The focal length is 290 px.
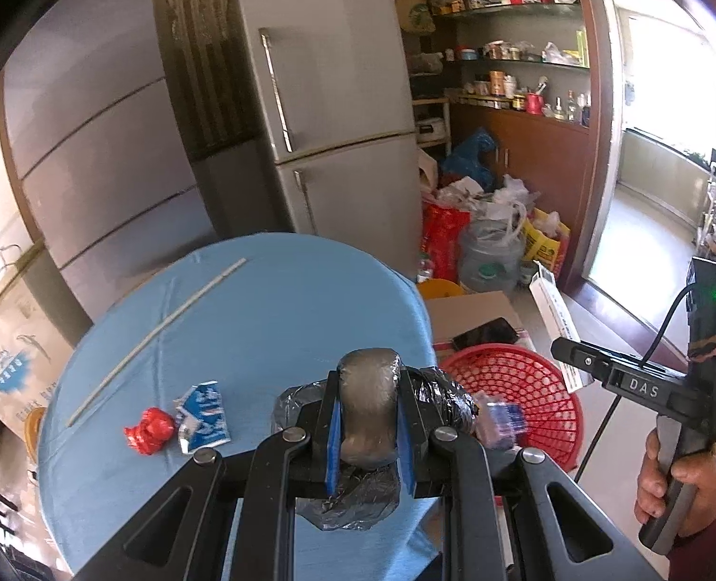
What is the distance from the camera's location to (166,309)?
0.53 m

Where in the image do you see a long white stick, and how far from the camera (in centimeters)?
(156,330), 47.9 centimeters

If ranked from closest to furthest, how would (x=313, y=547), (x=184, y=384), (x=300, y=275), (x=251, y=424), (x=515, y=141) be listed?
(x=313, y=547) < (x=251, y=424) < (x=184, y=384) < (x=300, y=275) < (x=515, y=141)

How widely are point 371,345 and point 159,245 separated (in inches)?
28.90

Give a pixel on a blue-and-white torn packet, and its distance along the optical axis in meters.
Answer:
(204, 417), 0.294 meters

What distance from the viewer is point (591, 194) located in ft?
2.88

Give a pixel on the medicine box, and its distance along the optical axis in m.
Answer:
[552,311], 0.194 m

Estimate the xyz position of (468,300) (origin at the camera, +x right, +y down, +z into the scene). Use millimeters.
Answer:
(263, 23, 659)

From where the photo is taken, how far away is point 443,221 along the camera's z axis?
1.11m

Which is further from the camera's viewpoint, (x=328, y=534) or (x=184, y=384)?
(x=184, y=384)

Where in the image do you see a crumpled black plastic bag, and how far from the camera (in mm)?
[369,396], 104 mm

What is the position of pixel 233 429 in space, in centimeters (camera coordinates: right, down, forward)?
(-15.8, 17.2, 31.0)

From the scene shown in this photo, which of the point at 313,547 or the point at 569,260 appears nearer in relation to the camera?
the point at 313,547

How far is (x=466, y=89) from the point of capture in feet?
3.92

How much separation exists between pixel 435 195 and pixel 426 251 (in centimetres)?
25.0

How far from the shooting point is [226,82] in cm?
106.4

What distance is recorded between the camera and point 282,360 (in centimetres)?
38.3

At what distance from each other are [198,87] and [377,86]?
0.95m

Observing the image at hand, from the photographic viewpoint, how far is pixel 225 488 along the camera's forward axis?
6.0 centimetres

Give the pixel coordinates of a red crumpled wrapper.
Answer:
[147,431]

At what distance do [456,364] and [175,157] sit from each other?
829mm

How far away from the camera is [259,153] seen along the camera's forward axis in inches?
51.67

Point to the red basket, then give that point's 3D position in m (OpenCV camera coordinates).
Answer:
[511,372], at (0.241, 0.127, 0.397)
